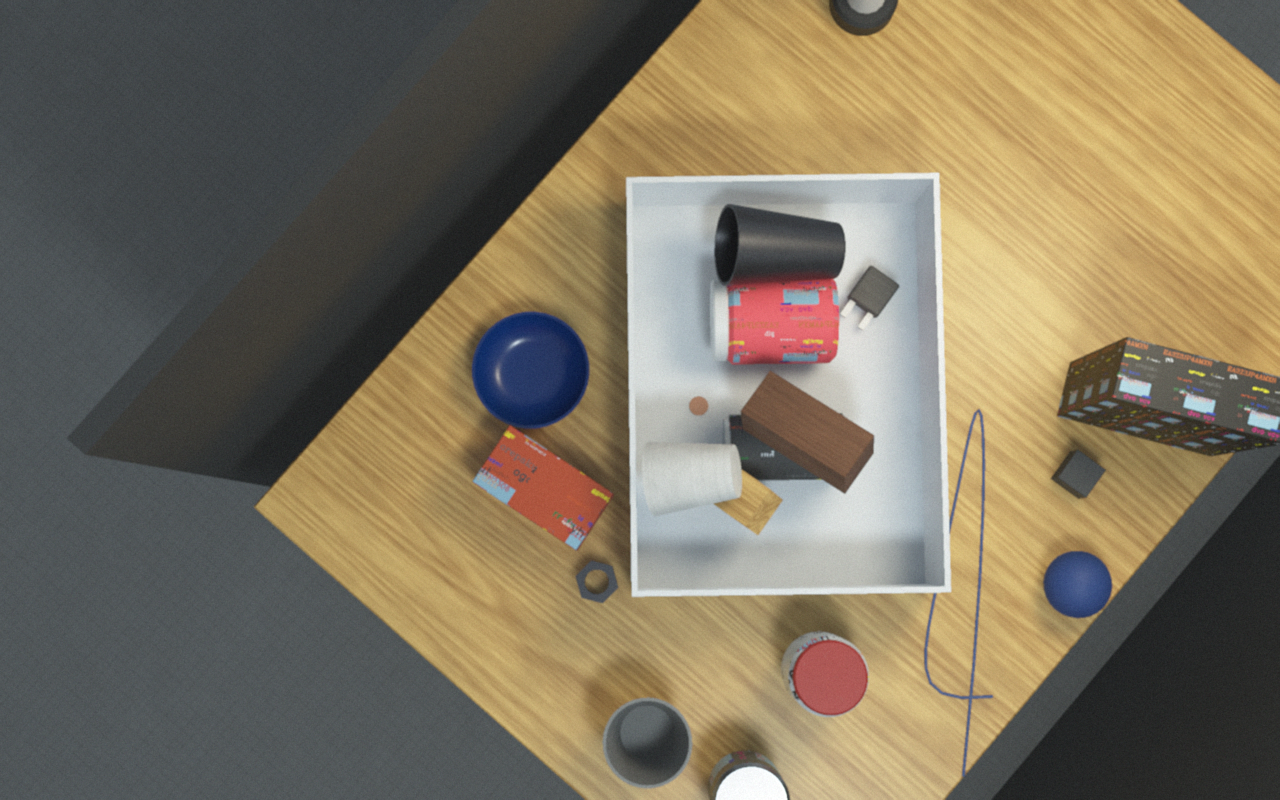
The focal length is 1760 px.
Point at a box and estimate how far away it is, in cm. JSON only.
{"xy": [543, 488], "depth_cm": 171.4}
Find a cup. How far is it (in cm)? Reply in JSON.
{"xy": [775, 247], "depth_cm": 166.7}
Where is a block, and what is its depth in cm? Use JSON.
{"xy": [807, 432], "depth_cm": 165.6}
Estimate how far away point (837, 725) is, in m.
1.761
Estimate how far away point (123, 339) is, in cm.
267.2
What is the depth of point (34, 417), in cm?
266.2
